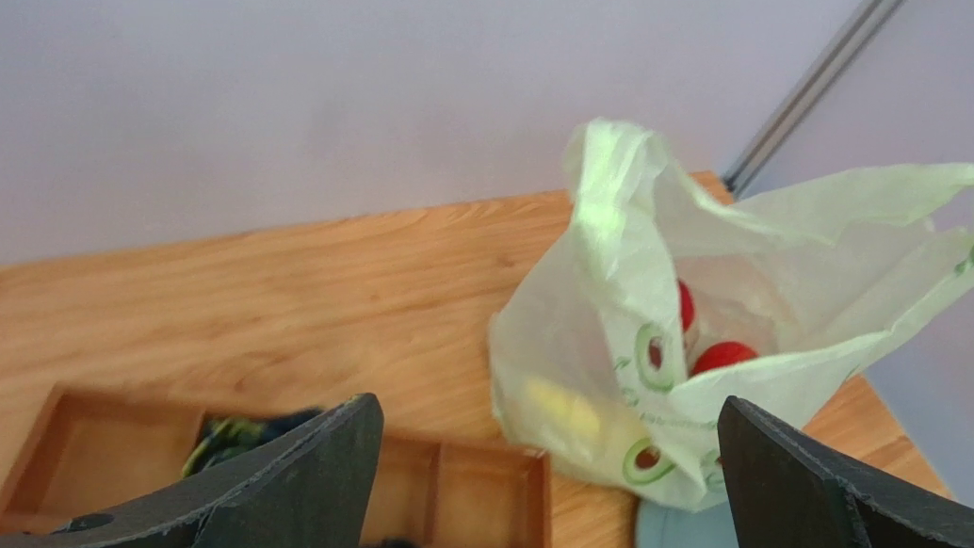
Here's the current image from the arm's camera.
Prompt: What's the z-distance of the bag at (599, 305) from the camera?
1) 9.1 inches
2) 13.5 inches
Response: 2)

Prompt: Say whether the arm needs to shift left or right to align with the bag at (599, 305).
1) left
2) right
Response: 2)

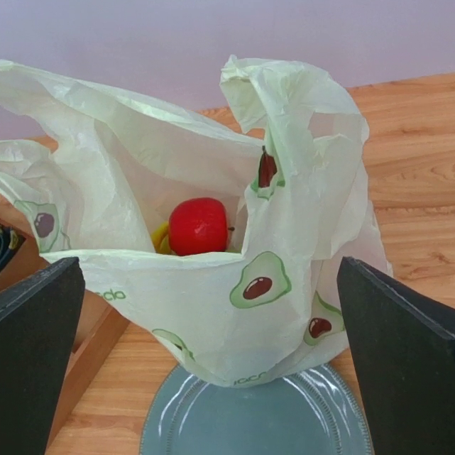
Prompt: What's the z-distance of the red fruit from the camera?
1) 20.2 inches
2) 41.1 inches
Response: 1)

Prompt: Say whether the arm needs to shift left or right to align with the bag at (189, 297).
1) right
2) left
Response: 2)

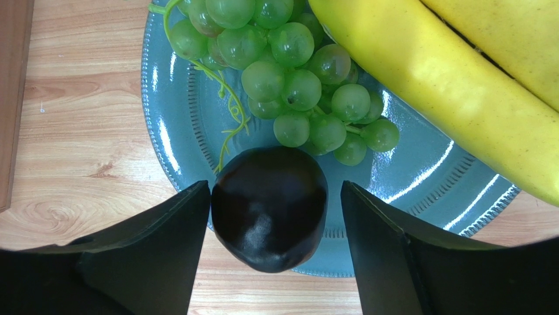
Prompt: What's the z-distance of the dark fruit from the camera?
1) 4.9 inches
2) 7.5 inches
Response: 1)

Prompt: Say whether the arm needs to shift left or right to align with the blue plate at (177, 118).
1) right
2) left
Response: 2)

